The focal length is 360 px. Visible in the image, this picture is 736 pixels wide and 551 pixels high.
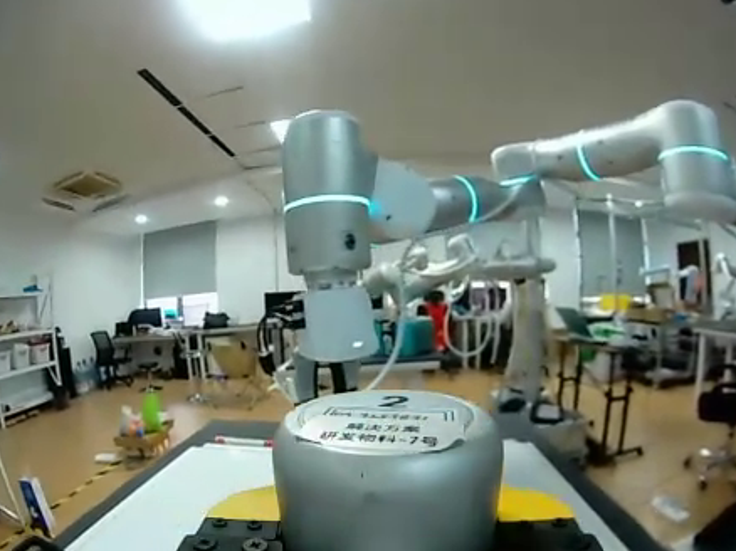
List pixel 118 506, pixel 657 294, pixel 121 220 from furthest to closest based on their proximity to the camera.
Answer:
1. pixel 121 220
2. pixel 657 294
3. pixel 118 506

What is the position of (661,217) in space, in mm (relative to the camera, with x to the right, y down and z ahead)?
(4237, -1084, 3900)

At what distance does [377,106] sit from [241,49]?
1.309 meters

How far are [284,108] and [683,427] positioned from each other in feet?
13.505

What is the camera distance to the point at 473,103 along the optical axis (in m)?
2.714

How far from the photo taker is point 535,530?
61 millimetres

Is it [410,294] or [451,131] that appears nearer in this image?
[410,294]

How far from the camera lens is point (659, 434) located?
68.67 inches

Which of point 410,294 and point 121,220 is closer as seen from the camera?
point 410,294

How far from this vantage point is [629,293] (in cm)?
399.3

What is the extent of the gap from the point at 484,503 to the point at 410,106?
3.174m

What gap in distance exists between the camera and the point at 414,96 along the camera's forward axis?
8.724ft

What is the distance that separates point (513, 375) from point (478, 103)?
2.224 m

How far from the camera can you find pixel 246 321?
5042mm

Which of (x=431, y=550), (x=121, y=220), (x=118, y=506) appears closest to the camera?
(x=431, y=550)

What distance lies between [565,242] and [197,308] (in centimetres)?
540.5

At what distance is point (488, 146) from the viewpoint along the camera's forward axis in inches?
140.80

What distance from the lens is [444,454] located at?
0.058 metres

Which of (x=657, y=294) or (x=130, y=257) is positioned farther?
(x=130, y=257)

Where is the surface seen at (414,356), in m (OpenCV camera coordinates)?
(0.201, 0.354, 1.512)

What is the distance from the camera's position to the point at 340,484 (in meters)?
0.056

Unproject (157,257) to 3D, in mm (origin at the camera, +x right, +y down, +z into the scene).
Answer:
(-3424, -418, 5079)

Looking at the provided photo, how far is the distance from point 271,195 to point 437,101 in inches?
107.91
